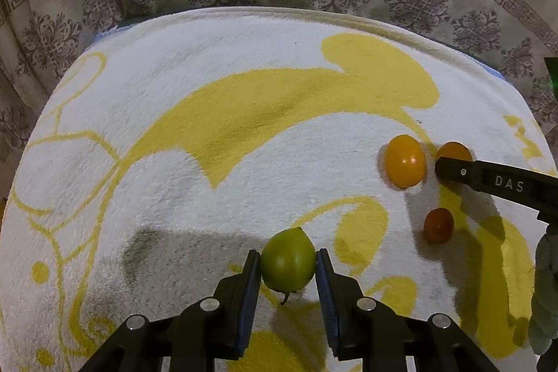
- If the smooth orange fruit located at x=404, y=153 were pushed straight toward the green fruit located at x=289, y=254, which way would it move from the camera's view, left or right?
- left
- If the green fruit located at x=289, y=254 is pushed straight away from the smooth orange fruit located at x=404, y=153, which way does the green fruit located at x=289, y=254 slide in the image, right or left?
- left
